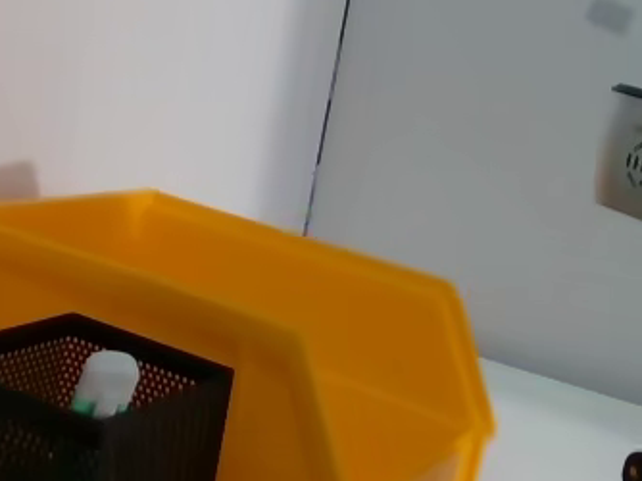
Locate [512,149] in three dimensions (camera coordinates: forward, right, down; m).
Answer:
(0.823, 0.136, -0.065)

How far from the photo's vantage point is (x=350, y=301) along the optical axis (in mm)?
542

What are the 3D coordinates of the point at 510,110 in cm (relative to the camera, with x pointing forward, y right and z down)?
(82.0, 13.4, -9.2)

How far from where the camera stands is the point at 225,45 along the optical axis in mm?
705

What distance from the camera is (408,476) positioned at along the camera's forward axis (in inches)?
18.01

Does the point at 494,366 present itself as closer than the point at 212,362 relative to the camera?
No

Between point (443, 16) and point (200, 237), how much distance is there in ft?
1.098

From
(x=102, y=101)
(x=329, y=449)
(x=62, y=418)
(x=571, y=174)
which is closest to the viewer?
(x=62, y=418)

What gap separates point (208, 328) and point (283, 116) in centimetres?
39.0

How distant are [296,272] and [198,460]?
17.7 cm

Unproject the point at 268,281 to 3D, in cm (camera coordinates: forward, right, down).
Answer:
(56.1, -2.5, 2.0)

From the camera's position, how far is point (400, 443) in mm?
526

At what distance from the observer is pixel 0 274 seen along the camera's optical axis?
47.4 centimetres

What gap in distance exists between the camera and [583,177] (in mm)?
804

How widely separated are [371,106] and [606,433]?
0.295m

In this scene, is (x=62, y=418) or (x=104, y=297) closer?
(x=62, y=418)

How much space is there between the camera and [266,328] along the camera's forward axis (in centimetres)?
41.8

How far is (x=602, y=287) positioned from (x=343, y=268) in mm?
326

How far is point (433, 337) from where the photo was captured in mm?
524

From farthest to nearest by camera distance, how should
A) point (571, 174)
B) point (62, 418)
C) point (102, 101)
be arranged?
point (571, 174)
point (102, 101)
point (62, 418)

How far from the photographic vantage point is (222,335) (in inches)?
16.87

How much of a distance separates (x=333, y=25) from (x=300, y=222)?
14.8 centimetres

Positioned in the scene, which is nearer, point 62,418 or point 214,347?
point 62,418
